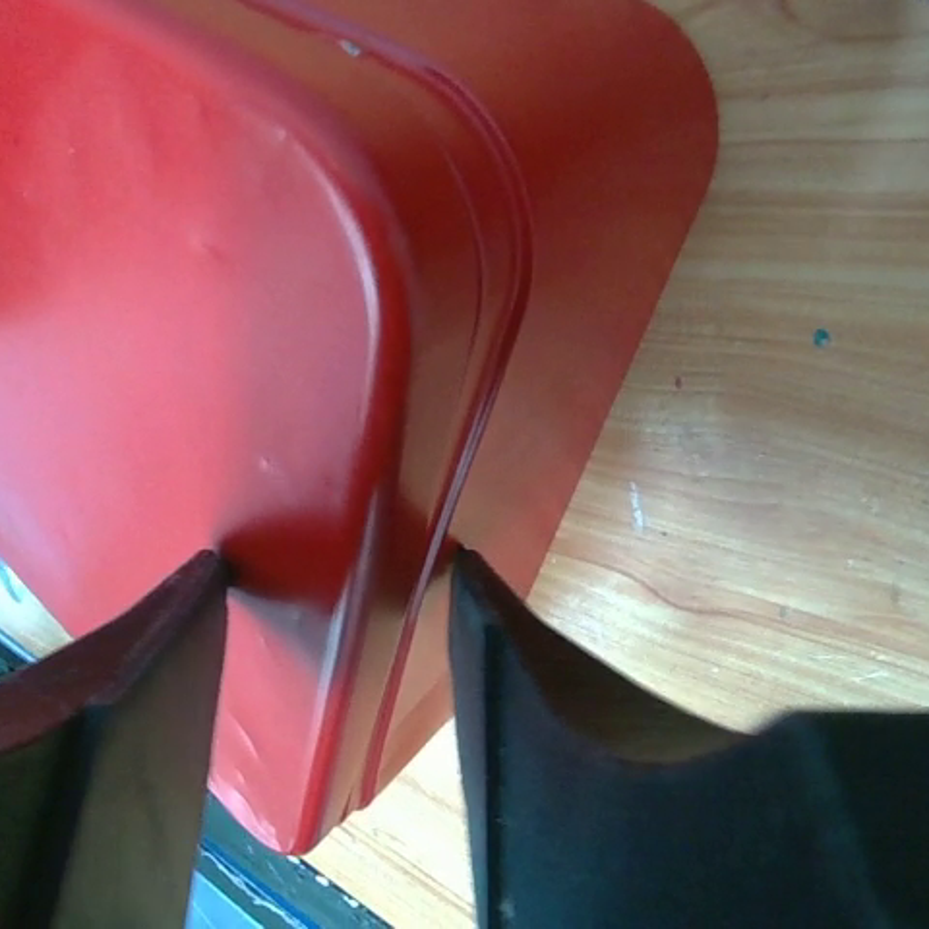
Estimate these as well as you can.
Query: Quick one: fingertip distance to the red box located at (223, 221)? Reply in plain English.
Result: Distance from the fingertips to the red box located at (223, 221): 68 mm.
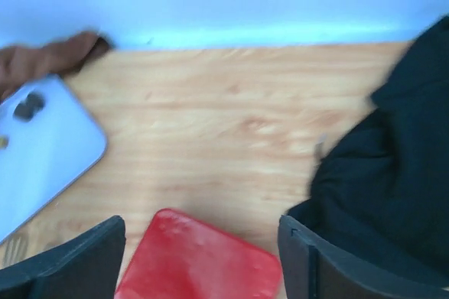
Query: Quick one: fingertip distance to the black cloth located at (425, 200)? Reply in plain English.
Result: Distance from the fingertips to the black cloth located at (425, 200): 375 mm.
